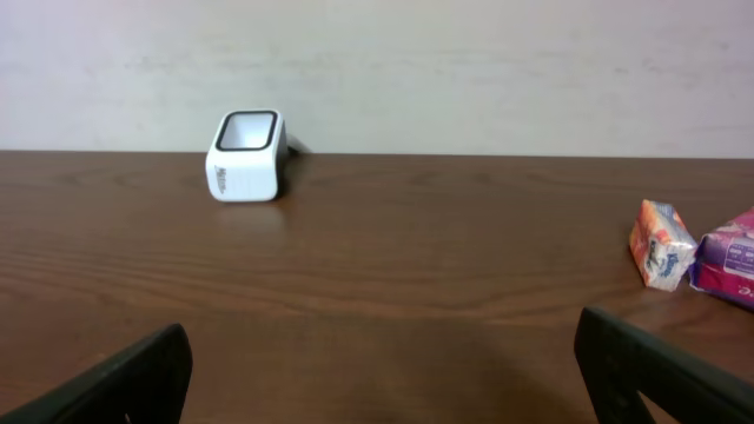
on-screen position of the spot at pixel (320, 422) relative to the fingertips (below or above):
below
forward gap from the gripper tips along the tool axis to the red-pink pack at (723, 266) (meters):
0.20
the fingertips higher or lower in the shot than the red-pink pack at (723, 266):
lower
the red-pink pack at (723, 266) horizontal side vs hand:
right
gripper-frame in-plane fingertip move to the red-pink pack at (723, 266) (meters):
0.29 right and 0.10 down
